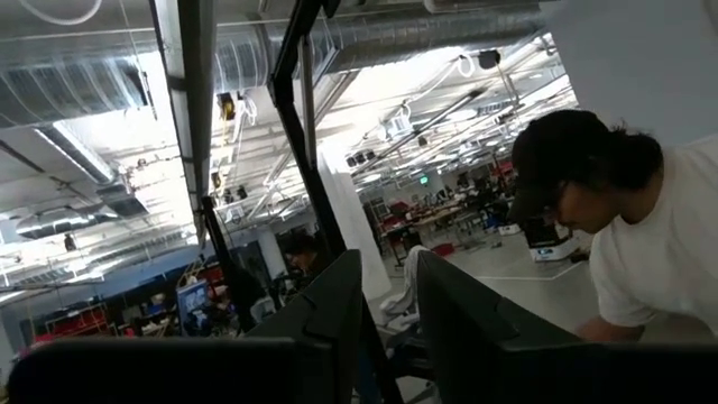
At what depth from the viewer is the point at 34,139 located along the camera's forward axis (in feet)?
11.332

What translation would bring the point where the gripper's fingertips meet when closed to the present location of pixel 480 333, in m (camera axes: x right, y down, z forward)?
(0.011, 0.004, -0.044)

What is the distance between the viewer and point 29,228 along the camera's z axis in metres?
4.524

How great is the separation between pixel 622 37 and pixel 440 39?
143.3 cm

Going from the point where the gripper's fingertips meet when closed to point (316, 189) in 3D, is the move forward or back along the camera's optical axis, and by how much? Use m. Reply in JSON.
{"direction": "forward", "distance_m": 0.744}

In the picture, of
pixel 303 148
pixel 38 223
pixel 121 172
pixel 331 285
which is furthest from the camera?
pixel 38 223

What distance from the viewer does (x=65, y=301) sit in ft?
15.354

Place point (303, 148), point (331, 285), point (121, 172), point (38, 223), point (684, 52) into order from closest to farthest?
point (331, 285)
point (303, 148)
point (684, 52)
point (121, 172)
point (38, 223)

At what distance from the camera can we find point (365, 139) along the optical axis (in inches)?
215.55

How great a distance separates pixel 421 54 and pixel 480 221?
3.107 meters

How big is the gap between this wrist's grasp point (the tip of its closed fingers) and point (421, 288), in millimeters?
12

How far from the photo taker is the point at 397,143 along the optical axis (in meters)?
5.465

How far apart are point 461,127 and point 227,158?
336.4 cm

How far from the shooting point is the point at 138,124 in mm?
3460

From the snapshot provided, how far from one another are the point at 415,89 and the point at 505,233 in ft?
9.265

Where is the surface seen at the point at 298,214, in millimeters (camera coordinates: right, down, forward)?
(-957, 149, 5566)

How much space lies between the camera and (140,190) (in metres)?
4.583

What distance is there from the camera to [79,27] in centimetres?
196.8

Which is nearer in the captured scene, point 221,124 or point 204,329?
point 204,329

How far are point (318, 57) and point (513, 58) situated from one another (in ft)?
9.871

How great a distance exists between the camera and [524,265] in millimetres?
4785

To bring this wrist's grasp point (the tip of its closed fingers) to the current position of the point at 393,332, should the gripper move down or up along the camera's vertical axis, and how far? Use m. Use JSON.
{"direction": "down", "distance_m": 0.974}

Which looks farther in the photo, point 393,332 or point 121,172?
point 121,172

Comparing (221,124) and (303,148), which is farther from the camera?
(221,124)

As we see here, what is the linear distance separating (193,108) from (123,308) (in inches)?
164.63

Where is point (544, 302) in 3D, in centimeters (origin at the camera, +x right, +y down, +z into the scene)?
(188.6, 100.2, 372.1)

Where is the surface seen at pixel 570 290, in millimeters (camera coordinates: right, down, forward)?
(2204, 896, 3808)
